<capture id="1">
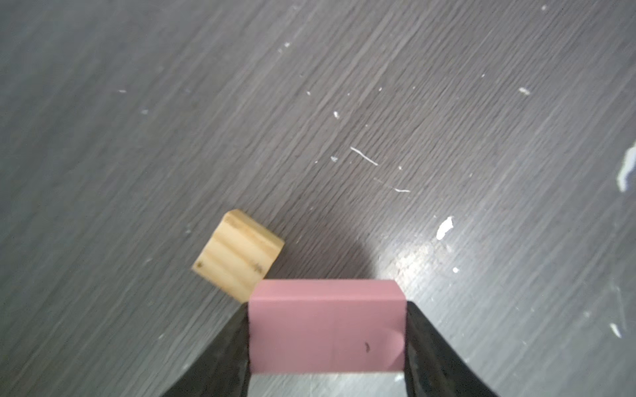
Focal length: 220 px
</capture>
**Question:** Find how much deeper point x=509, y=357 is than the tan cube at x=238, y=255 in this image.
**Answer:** Approximately 22 mm

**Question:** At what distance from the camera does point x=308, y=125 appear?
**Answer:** Approximately 113 mm

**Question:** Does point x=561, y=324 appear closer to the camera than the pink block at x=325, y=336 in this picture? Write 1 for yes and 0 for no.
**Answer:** 0

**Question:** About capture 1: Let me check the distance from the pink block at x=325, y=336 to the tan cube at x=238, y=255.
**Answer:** Approximately 48 mm

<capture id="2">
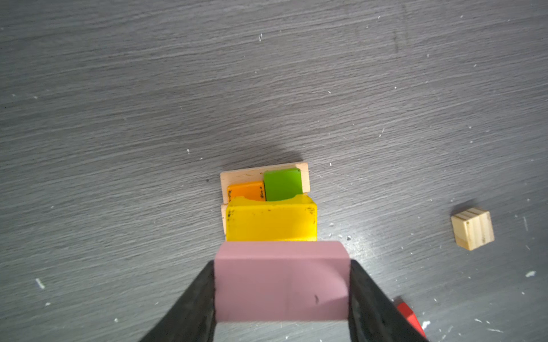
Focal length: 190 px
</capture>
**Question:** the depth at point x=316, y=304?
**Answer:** Approximately 79 mm

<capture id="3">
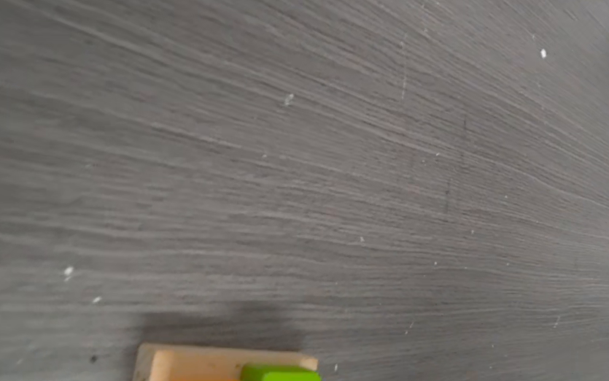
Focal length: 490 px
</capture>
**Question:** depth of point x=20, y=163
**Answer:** Approximately 166 mm

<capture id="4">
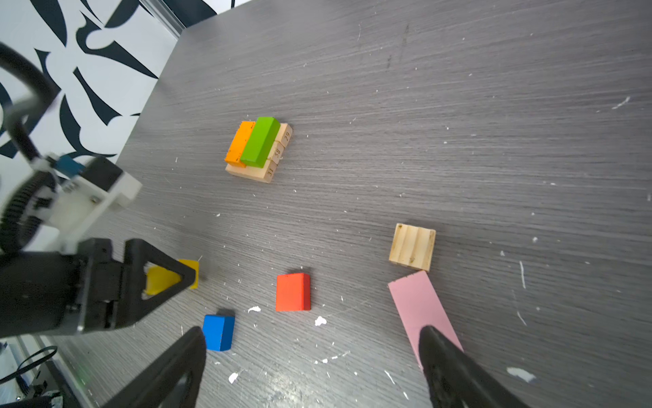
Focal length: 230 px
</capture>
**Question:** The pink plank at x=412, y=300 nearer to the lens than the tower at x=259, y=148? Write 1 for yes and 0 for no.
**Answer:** 1

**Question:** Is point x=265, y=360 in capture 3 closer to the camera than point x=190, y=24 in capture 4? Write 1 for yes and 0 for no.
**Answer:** 1

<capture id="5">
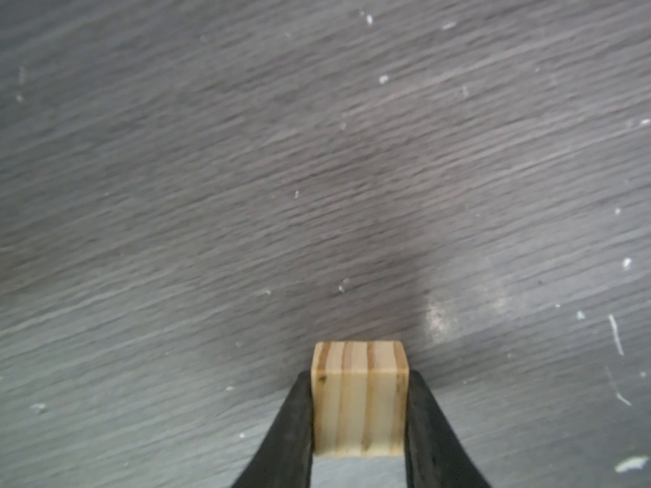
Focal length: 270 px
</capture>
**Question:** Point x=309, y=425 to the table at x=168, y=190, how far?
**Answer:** Approximately 75 mm

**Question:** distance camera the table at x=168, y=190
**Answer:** Approximately 86 mm

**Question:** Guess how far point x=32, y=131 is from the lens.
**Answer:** Approximately 85 mm

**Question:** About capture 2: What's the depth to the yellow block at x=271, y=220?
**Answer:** Approximately 121 mm

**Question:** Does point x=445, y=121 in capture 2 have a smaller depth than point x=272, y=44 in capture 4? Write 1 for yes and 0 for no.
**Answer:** 1

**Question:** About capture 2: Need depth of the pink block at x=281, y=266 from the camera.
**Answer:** Approximately 80 mm

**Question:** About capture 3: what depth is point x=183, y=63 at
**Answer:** Approximately 204 mm

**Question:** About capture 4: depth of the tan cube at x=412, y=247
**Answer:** Approximately 174 mm

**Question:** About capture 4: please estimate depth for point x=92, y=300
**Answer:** Approximately 171 mm

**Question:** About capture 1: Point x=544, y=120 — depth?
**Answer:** Approximately 118 mm

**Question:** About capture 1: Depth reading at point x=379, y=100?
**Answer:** Approximately 114 mm

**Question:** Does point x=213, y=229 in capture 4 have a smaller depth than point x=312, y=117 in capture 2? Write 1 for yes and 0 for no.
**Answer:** 0

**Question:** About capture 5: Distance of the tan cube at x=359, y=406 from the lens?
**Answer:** Approximately 78 mm

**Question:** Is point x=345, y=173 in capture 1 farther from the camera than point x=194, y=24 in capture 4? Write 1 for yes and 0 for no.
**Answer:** 0

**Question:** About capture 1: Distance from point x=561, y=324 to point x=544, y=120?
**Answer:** Approximately 104 mm

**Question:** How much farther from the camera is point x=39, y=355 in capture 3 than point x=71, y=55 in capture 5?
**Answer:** 85 mm

